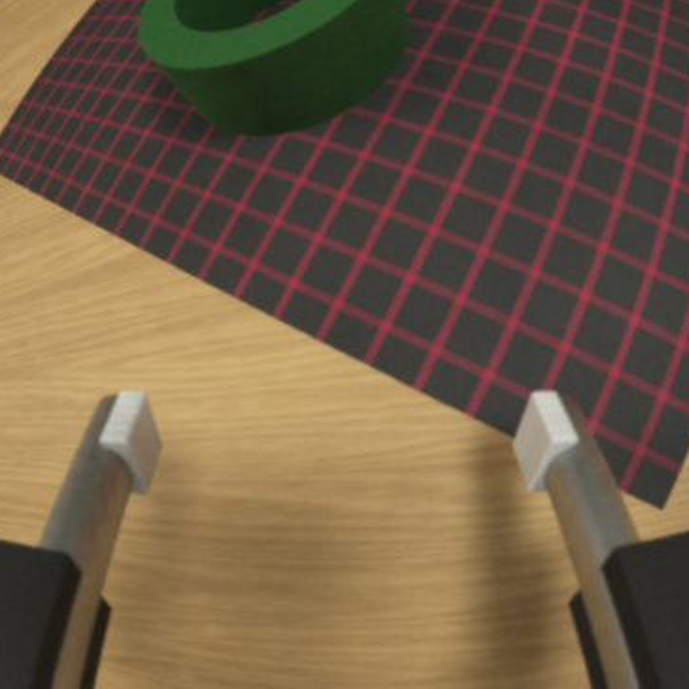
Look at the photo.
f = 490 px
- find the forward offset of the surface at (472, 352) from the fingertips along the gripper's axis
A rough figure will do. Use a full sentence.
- Only counting the approach direction, the surface at (472, 352) is forward of the fingertip plane by 0.04 metres.
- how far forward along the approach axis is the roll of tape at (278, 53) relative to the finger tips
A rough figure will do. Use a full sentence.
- Moving straight along its axis, the tool tip reaches the level of the roll of tape after 0.10 metres.
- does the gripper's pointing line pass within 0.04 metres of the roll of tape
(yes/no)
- no
